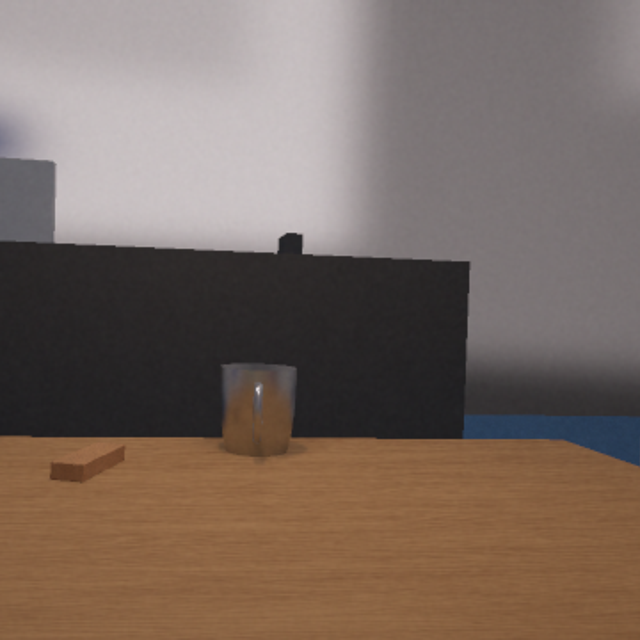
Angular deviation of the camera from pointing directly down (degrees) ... 89
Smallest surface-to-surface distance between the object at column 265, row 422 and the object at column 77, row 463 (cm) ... 12.0
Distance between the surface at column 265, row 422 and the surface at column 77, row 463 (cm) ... 21.9
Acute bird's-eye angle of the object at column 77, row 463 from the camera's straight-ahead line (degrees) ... 7
